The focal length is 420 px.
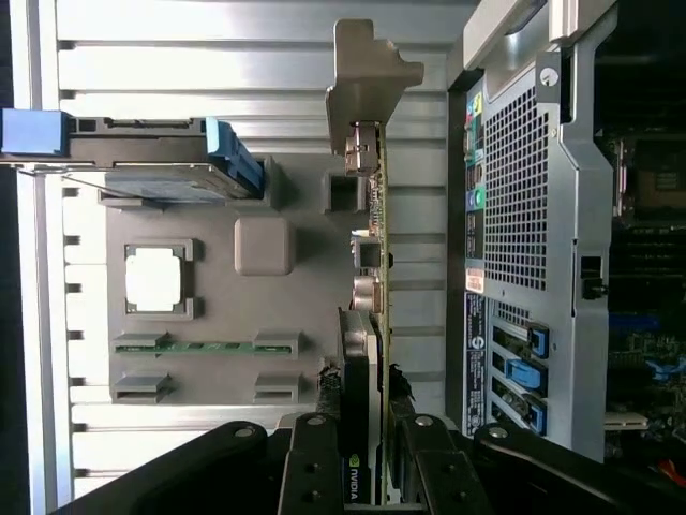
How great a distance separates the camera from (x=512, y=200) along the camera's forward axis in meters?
0.256

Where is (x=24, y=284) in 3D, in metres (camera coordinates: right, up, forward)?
(-0.266, -0.019, 0.349)

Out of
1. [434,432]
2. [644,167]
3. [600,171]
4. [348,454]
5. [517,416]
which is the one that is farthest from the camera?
[644,167]

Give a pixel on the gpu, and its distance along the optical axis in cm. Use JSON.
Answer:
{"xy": [367, 312], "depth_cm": 15.2}

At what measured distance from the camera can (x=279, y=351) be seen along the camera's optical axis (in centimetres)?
32.5

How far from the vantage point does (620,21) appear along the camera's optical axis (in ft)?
0.914

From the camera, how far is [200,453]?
0.292ft

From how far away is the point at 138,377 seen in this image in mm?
344

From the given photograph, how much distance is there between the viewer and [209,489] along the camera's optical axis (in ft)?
0.286

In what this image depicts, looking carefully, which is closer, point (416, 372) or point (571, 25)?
point (571, 25)

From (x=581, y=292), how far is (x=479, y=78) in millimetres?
190

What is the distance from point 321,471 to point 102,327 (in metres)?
0.335

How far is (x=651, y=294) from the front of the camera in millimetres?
346

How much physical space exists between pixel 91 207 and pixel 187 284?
0.347 ft

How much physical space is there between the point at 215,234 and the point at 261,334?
90mm

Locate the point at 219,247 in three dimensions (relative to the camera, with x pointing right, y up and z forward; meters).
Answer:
(-0.100, 0.012, 0.345)

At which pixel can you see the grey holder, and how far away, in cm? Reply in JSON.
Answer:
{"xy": [280, 339], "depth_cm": 32.8}

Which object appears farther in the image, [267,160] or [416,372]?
[416,372]

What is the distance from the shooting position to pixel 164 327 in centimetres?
34.5
